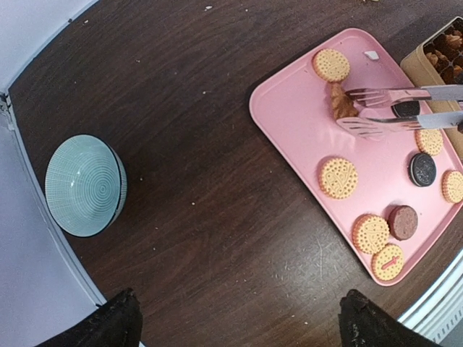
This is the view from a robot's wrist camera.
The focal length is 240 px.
(1) does the gripper's pointing line pass within 4 centimeters of the pink tray at <290, 108>
Answer yes or no.
Solution: no
(2) Tell the distance of the fingers tips to the brown cookie at <402, 220>.
Solution: Distance is 26 centimeters.
(3) left/right distance from the fingertips to the tan cookie at <338, 178>
Solution: 11 centimeters to the right to line up with the tan cookie at <338, 178>.
(4) How far forward is the pink tray at <290, 108>, measured from the fingertips along where the gripper points?
Solution: Around 22 centimeters forward.
